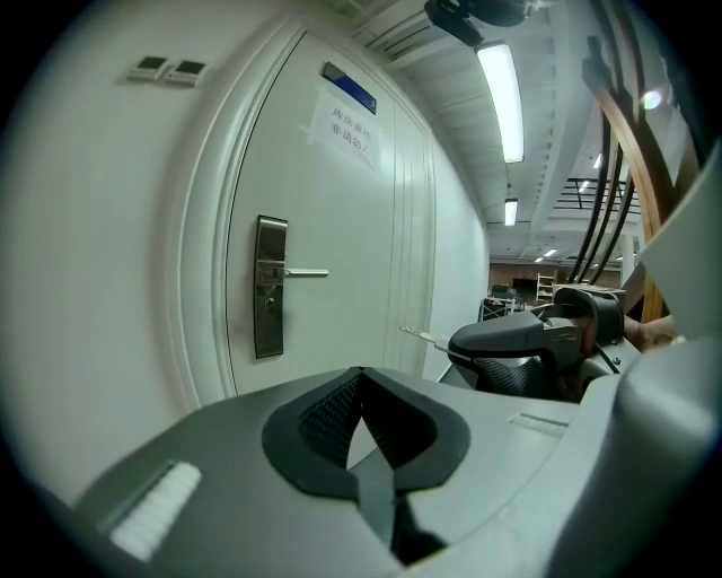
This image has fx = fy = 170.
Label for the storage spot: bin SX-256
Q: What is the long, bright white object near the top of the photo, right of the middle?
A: It is a ceiling light.
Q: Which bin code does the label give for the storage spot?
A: SX-256
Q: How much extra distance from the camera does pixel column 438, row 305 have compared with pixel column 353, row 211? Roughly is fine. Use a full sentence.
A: The depth offset of pixel column 438, row 305 relative to pixel column 353, row 211 is 60 centimetres.
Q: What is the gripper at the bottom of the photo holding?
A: It isn't holding anything.
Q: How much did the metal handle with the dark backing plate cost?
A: The photo can't tell you what the handle cost.
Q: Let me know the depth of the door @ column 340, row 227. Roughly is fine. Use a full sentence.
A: The camera is separated from the door @ column 340, row 227 by 48 centimetres.
